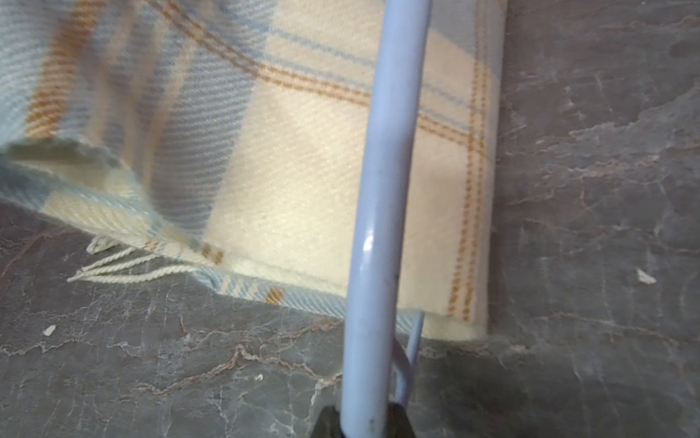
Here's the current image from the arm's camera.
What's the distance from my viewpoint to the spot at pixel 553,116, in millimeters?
188 millimeters
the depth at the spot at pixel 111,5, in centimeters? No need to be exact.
11 centimeters
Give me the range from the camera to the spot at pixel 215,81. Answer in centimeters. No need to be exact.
13 centimeters
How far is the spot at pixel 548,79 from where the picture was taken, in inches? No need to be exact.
8 inches
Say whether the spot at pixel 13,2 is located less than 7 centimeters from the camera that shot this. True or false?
false
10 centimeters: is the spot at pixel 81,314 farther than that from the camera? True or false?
true
